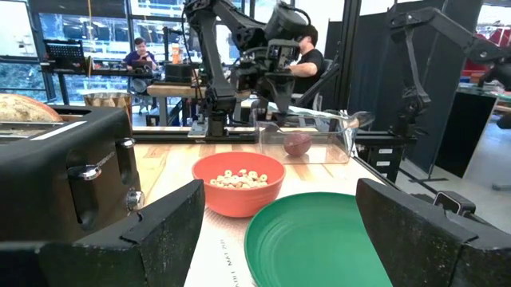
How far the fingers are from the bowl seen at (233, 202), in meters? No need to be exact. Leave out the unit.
0.27
